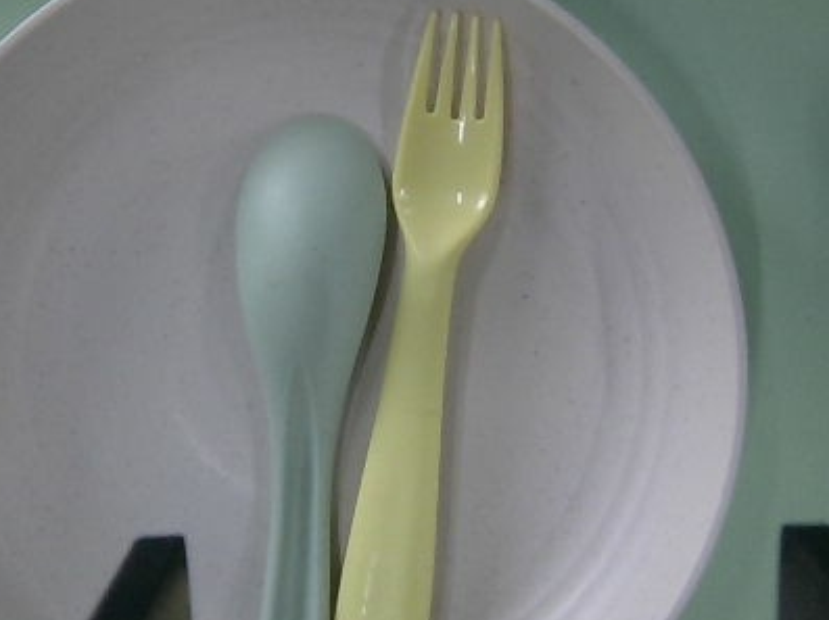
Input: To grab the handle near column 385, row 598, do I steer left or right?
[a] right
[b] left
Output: b
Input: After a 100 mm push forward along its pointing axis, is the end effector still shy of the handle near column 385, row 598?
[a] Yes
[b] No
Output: b
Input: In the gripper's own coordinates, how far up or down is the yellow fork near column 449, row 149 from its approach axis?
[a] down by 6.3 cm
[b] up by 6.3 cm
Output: b
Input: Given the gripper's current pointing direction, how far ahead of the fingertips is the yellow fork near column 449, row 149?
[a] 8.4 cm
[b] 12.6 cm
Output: a
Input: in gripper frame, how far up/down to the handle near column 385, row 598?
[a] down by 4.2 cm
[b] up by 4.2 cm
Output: a
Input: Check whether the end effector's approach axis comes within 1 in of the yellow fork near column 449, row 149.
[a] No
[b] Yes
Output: a
